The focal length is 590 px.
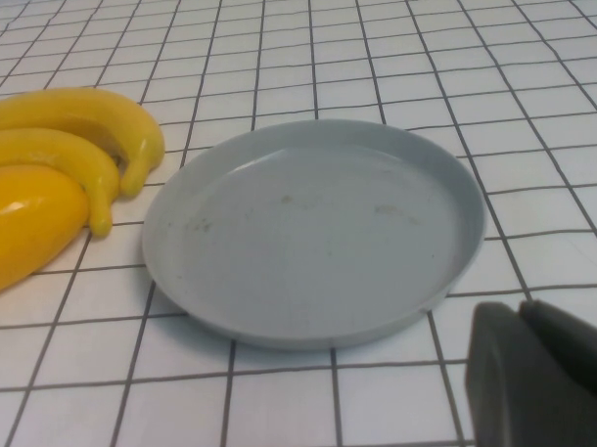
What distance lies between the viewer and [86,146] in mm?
401

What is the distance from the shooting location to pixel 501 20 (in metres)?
0.551

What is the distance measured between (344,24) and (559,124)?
0.249 meters

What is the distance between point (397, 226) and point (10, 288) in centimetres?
22.7

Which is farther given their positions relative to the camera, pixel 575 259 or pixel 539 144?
pixel 539 144

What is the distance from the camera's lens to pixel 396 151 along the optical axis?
39.4cm

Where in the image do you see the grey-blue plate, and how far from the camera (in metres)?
[317,231], 0.351 metres

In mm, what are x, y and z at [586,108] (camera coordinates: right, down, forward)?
(202, -81, 425)

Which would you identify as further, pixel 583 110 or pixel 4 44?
pixel 4 44

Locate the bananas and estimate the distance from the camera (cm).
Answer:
[68, 114], 43.8 cm

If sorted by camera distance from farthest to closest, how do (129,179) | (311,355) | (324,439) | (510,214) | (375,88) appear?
(375,88) → (129,179) → (510,214) → (311,355) → (324,439)

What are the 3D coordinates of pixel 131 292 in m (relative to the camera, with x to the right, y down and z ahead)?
(-0.093, 0.039, 0.330)

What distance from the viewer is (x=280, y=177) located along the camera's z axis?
0.396 m

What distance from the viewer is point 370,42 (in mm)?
545

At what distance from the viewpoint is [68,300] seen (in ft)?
1.085

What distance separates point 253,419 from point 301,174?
0.181 m

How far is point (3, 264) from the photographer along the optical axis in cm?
32.3

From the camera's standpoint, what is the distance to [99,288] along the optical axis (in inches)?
13.22

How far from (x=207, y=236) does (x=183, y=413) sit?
4.71 inches
